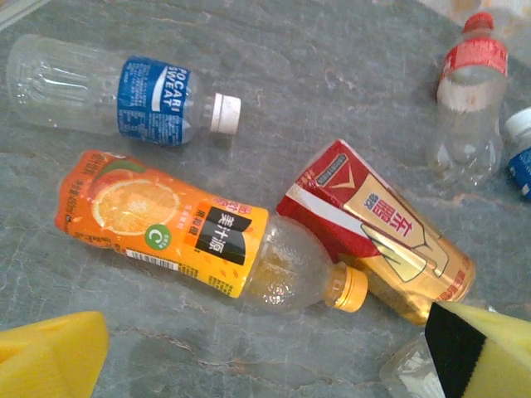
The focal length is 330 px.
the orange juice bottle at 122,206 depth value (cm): 19.2
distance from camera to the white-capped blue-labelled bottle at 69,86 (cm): 22.4
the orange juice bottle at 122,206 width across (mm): 53
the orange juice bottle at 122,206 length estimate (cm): 20.1
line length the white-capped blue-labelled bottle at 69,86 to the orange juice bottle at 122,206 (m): 0.102
